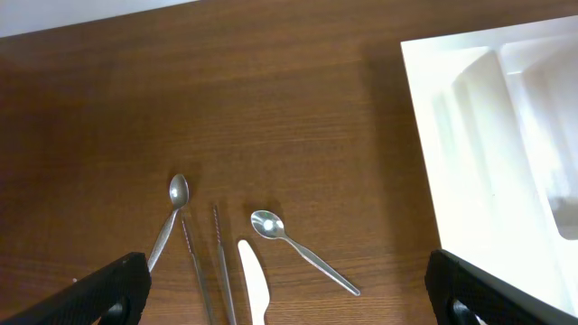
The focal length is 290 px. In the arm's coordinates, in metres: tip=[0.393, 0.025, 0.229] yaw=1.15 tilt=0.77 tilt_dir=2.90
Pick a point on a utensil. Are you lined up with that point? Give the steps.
Utensil: at (265, 221)
Spot straight below the gripper: (326, 257)
Offset right in the image ≈ -0.066 m
Offset up in the image ≈ 0.040 m
Image right, in the arm's axes = (cos(yaw), sin(yaw)) = (cos(1.15), sin(1.15)) = (0.408, 0.913)
Image up, in the arm's axes = (-sin(yaw), cos(yaw)) = (-0.913, 0.408)
Move = offset right × image right + offset up × image up = -0.066 × (0.408, 0.913) + 0.040 × (-0.913, 0.408) = (-0.063, -0.044) m
New position = tip + move = (0.393, 0.025) + (-0.063, -0.044) = (0.330, -0.019) m
Length of the move = √((-0.063)² + (-0.044)²) = 0.077 m
Lined up (within 0.02 m)? 0.077 ≥ 0.02, so no
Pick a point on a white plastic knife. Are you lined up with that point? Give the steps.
White plastic knife: at (256, 280)
Spot straight below the gripper: (326, 257)
Offset right in the image ≈ -0.078 m
Offset up in the image ≈ -0.024 m
Image right, in the arm's axes = (cos(yaw), sin(yaw)) = (cos(1.15), sin(1.15)) = (0.408, 0.913)
Image up, in the arm's axes = (-sin(yaw), cos(yaw)) = (-0.913, 0.408)
Move = offset right × image right + offset up × image up = -0.078 × (0.408, 0.913) + (-0.024) × (-0.913, 0.408) = (-0.010, -0.081) m
New position = tip + move = (0.393, 0.025) + (-0.010, -0.081) = (0.383, -0.056) m
Length of the move = √((-0.010)² + (-0.081)²) = 0.082 m
Lined up (within 0.02 m)? 0.082 ≥ 0.02, so no
